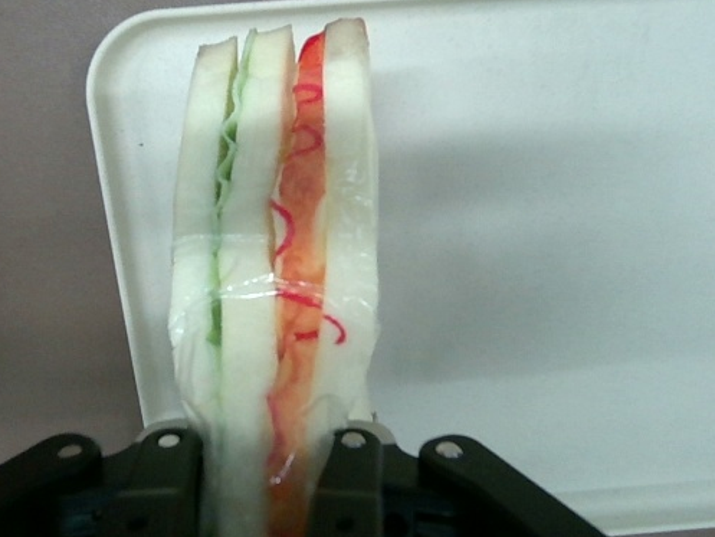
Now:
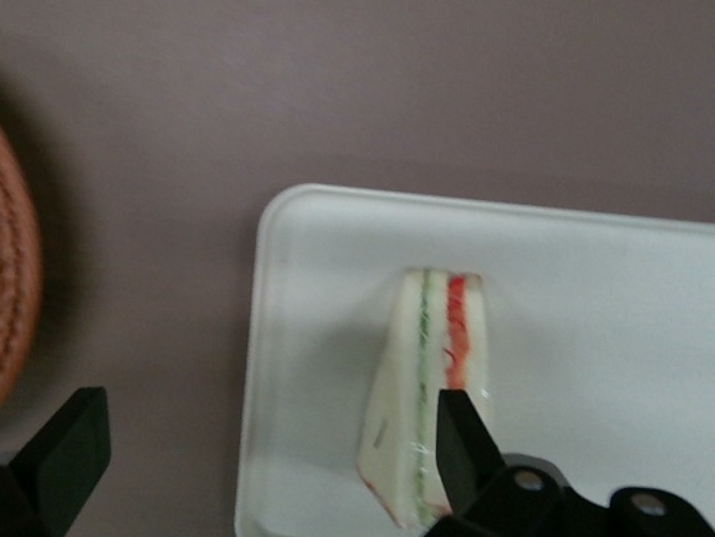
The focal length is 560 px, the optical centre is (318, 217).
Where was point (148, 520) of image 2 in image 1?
hidden
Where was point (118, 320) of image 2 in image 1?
out of view
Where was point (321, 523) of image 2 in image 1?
hidden
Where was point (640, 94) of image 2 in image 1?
out of view
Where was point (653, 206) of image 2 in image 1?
out of view
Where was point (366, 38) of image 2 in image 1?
out of view
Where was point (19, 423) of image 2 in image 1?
out of view
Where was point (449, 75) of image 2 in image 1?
out of view
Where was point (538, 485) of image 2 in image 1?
on the gripper
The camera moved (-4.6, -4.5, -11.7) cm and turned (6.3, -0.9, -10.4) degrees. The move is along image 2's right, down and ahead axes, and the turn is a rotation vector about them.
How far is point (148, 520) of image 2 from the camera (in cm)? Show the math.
Match in image 1: hidden, so can't triangulate
Estimated depth ~ 38.8 cm
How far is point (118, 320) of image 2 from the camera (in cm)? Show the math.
Match in image 1: out of view, so can't triangulate
Estimated depth ~ 36.7 cm
